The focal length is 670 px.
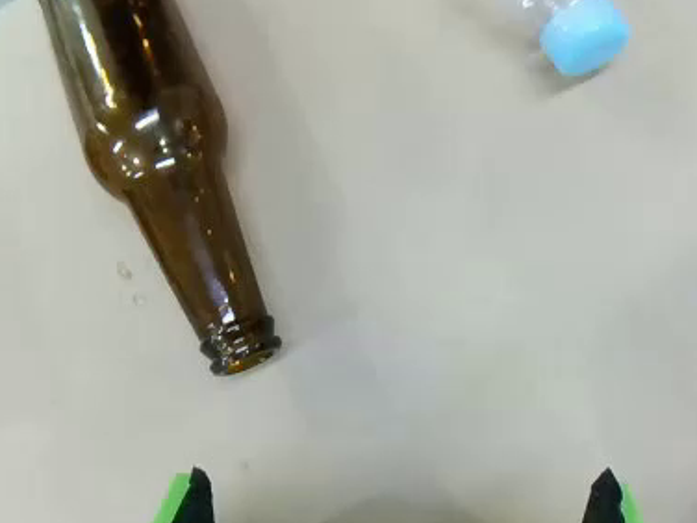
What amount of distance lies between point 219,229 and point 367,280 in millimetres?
58

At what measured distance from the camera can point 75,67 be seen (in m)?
0.225

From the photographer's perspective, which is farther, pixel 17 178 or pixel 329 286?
pixel 17 178

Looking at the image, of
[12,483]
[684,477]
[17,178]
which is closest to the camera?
[684,477]

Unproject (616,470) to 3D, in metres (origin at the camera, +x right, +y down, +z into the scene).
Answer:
(0.097, 0.073, 0.220)

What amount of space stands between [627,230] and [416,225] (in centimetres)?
7.9

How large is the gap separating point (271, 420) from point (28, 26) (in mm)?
229

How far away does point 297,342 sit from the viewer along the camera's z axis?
24.7 cm

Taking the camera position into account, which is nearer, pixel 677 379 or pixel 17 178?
pixel 677 379

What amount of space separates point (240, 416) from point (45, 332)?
0.095 metres

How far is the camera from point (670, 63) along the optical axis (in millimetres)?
245

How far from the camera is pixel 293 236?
255mm

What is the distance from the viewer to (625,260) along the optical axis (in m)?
0.234

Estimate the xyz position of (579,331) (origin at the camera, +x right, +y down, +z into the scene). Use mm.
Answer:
(83, 24, 232)

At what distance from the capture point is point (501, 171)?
0.247 meters

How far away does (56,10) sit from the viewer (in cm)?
23.2

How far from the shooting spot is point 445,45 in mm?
260

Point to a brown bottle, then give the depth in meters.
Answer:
(152, 136), 0.221 meters
